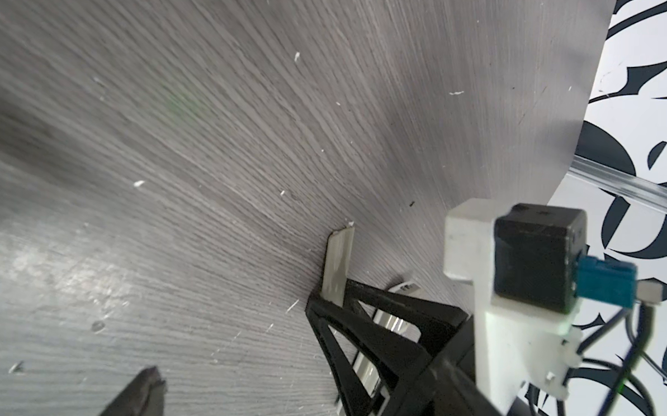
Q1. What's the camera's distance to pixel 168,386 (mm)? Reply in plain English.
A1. The estimated depth of pixel 168,386 from the camera is 172 millimeters.

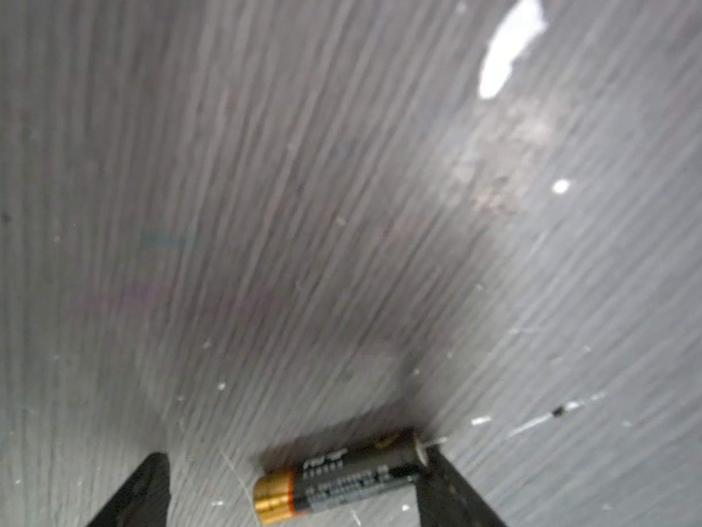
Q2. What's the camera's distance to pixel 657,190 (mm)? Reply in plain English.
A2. The estimated depth of pixel 657,190 from the camera is 67 millimeters.

